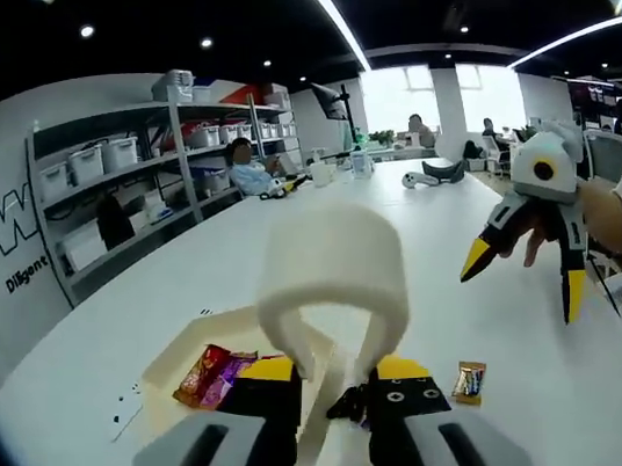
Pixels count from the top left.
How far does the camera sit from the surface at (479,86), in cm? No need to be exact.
341
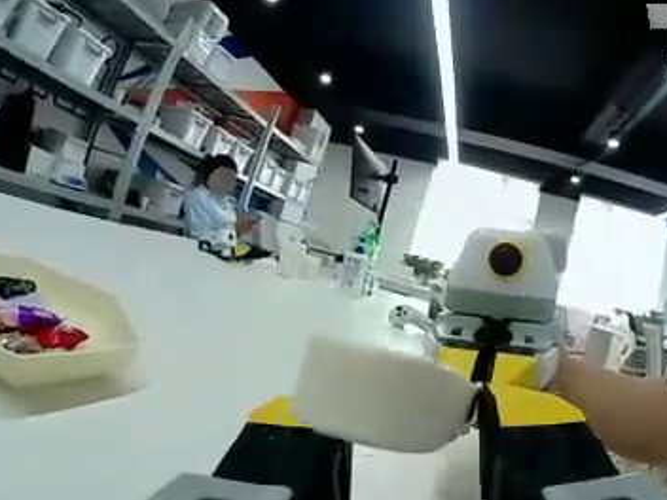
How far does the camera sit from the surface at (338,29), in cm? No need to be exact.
341
